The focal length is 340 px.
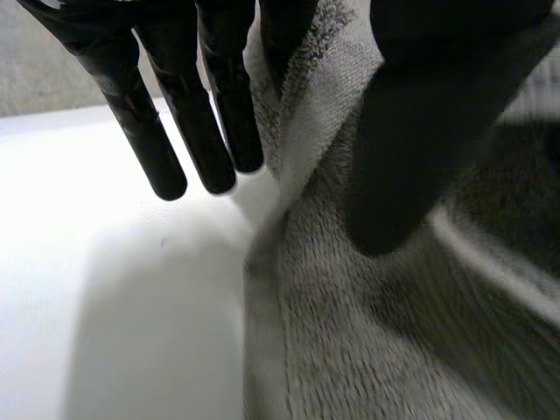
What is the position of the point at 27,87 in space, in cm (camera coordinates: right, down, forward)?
(-41.5, -20.6, 55.7)

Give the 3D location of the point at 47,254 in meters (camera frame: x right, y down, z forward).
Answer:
(-0.137, 0.024, 0.201)

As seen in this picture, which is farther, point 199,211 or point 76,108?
point 76,108

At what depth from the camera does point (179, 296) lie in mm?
170

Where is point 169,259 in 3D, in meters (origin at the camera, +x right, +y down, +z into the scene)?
(-0.062, 0.026, 0.192)

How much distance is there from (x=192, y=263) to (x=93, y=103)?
0.547 metres

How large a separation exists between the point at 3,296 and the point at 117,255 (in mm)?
56

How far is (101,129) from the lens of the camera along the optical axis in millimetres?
428

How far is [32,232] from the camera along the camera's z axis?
22.4 cm

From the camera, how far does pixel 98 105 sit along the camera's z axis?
605 mm

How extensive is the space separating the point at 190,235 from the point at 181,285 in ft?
0.138

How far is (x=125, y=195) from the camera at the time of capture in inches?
10.37

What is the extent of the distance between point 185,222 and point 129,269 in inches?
1.92

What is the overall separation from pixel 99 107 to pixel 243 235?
52.6cm

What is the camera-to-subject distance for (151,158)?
127 millimetres

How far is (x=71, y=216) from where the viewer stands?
24.0 centimetres

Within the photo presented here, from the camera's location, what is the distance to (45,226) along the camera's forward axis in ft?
0.753

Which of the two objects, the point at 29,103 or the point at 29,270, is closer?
the point at 29,270

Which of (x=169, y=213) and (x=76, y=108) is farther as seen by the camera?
(x=76, y=108)

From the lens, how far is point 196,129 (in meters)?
0.128

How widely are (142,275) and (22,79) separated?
1.841 feet
